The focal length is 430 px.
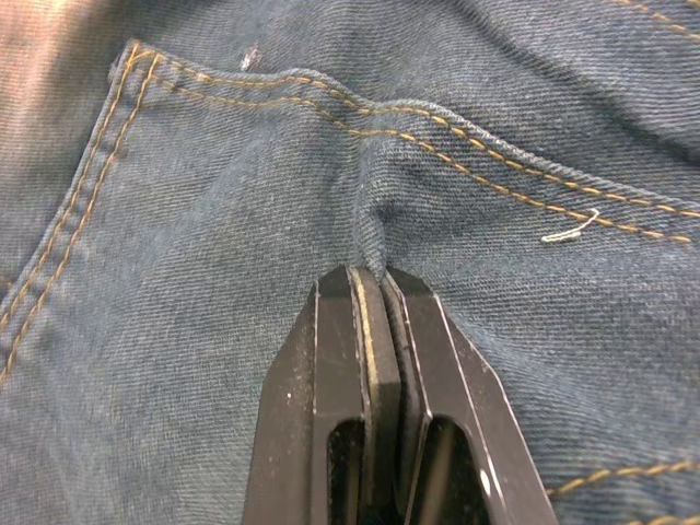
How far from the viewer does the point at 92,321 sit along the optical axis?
10.9 centimetres

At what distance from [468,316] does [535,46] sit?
0.062 m

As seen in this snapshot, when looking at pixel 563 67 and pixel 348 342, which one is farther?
pixel 563 67

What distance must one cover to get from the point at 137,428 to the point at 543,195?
0.105 m

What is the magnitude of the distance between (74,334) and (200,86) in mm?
74

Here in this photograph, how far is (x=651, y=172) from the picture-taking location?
90 millimetres

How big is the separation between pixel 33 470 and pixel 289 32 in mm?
129

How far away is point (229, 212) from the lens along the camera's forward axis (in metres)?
0.105

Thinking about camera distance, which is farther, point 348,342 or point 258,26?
point 258,26

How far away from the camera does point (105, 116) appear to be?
0.398ft

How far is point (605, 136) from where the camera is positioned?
0.091 m

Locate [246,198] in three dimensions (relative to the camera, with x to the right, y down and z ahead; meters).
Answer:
(-0.025, -0.016, 0.105)

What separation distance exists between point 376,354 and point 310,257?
0.041 meters

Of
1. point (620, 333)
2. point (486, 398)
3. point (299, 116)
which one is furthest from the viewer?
point (299, 116)

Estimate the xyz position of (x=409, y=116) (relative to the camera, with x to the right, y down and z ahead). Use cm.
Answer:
(1.4, -3.3, 9.8)

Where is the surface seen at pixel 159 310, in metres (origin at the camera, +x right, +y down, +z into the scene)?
(-0.045, 0.011, 0.103)

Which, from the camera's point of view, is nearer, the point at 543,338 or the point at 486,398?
the point at 486,398

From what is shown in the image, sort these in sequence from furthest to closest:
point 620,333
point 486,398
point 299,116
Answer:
point 299,116 > point 620,333 > point 486,398

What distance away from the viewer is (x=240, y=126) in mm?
115

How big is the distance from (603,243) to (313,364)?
0.067 metres

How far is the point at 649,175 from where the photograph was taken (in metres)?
0.090

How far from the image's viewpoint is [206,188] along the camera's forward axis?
0.112 metres

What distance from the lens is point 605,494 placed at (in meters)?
0.065
